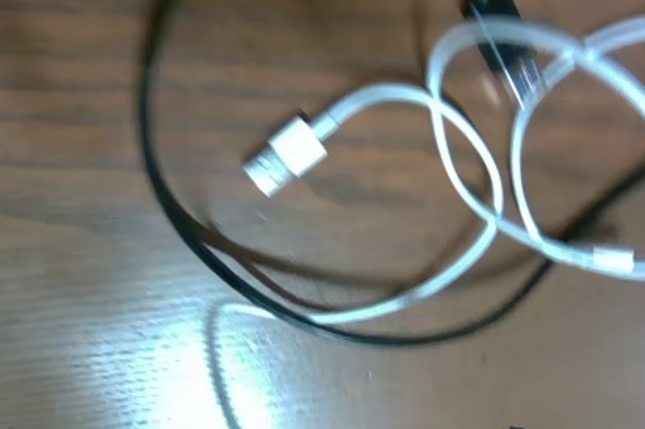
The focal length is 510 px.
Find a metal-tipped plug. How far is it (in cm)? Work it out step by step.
Location: (293, 152)
Endpoints: (253, 181), (315, 133)
Size in the image = sqrt((315 - 253)**2 + (181 - 133)**2) = 78 px
Actual size ~ 2.7 cm
Distance from the camera = focal length * actual size / size in the image = 510 * 2.7 / 78 = 17.7 cm
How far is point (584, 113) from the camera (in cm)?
19.1
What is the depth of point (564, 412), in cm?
24.2
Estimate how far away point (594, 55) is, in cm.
18.4
